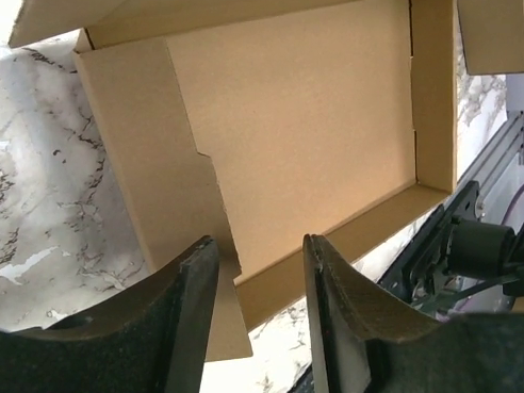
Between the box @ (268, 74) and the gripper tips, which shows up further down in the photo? the gripper tips
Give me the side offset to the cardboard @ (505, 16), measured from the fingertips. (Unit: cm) right 22.8
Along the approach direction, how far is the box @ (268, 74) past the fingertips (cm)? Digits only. 9.7
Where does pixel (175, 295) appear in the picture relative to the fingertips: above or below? below
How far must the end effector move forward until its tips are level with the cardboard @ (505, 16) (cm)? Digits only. 30.6
